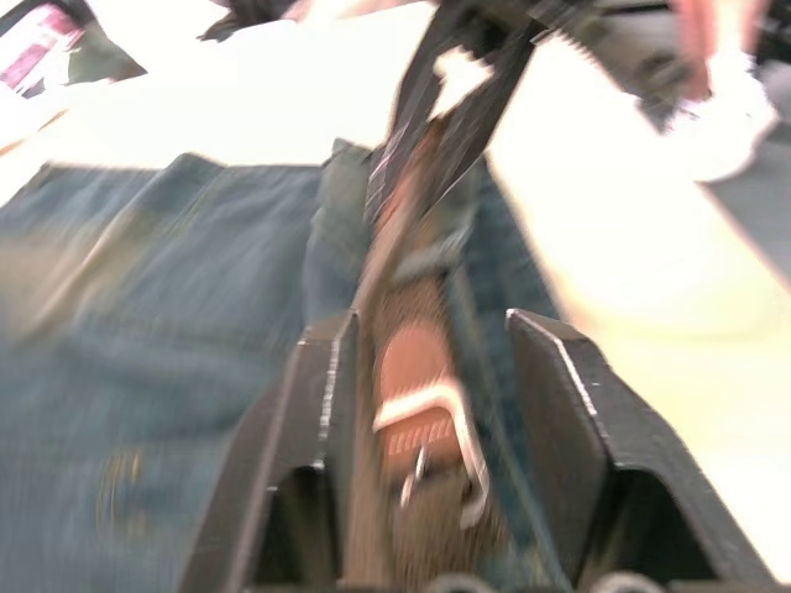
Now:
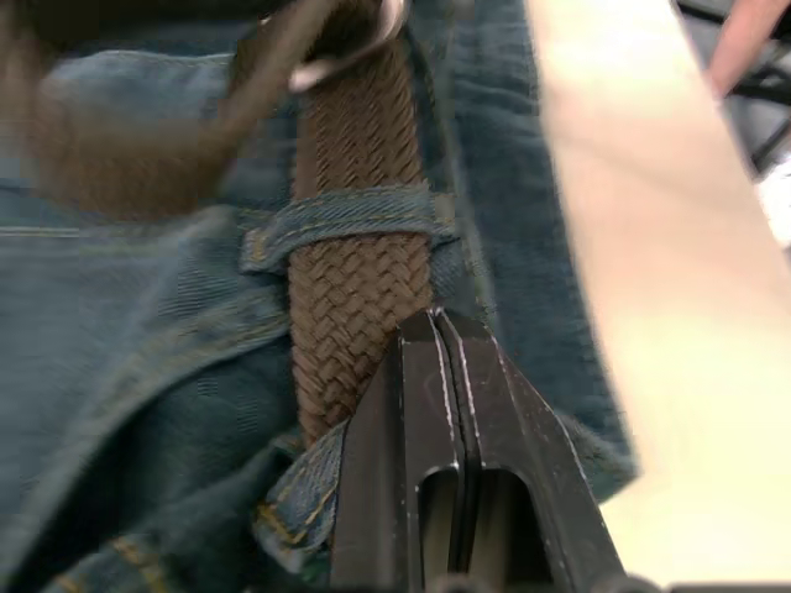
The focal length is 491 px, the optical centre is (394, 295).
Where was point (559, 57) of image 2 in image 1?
[585, 244]
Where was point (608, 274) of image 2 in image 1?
[722, 468]
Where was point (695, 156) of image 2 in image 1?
[740, 305]
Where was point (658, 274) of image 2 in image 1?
[763, 450]
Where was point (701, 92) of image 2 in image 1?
[716, 231]
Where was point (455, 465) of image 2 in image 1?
moved
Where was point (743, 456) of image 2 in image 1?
out of view
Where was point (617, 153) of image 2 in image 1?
[675, 331]
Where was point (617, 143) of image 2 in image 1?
[671, 320]
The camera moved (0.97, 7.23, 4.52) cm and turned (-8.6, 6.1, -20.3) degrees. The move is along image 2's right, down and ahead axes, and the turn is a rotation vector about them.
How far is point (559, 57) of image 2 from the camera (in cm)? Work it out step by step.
In image 1: (585, 244)
Lens distortion: small
Corrected for the turn = (585, 244) rotated by (8.6, -6.1, 20.3) degrees = (549, 232)
Disparity in y = 232 − 57 = 175 px
Pixels from centre = 232 − 295 = -63 px
Depth = (focal length × move down − pixels from centre × move ahead) / disparity = (491 × 7.23 − (-63) × 4.52) / 175 = (3549.93 − (-284.76)) / 175 = 3834.69 / 175 = 21.9 cm
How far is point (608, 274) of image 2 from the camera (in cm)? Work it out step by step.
In image 1: (722, 468)
Lens distortion: small
Corrected for the turn = (722, 468) rotated by (8.6, -6.1, 20.3) degrees = (579, 465)
Disparity in y = 465 − 274 = 191 px
Pixels from centre = 465 − 295 = 170 px
Depth = (focal length × move down − pixels from centre × move ahead) / disparity = (491 × 7.23 − 170 × 4.52) / 191 = (3549.93 − 768.4) / 191 = 2781.53 / 191 = 14.6 cm
